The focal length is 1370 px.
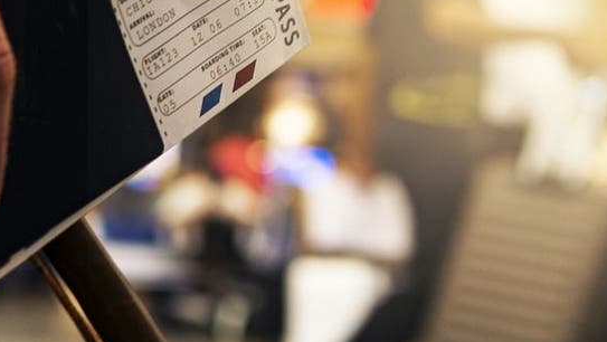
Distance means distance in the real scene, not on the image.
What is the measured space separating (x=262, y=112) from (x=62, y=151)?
607 inches

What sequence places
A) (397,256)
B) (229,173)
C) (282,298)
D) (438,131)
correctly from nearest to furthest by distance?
(438,131) → (397,256) → (282,298) → (229,173)

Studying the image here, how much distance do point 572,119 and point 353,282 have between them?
10.7 ft

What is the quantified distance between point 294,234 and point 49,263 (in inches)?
428

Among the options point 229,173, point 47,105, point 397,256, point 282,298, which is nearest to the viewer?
point 47,105

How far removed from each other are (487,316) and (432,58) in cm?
94

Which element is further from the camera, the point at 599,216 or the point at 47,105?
the point at 599,216

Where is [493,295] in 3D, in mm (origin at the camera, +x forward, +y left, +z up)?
(4774, -656, -430)

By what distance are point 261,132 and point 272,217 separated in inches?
137

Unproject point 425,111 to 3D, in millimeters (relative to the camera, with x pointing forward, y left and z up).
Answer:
(4530, -403, 198)

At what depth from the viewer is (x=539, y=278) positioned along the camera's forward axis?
473 cm

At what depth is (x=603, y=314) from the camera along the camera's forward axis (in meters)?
4.81

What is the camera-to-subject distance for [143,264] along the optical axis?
37.4 feet

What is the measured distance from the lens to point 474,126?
14.9ft

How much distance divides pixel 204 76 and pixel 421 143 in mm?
3790

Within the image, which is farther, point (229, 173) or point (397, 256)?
point (229, 173)

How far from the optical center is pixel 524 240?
15.7ft

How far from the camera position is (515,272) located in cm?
475

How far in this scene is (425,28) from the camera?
4504 millimetres

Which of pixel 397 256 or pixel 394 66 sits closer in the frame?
pixel 394 66

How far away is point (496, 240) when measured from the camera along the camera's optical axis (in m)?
4.81

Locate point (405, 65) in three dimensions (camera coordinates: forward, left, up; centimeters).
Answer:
(454, -34, 35)

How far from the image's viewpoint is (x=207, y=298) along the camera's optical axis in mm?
10838
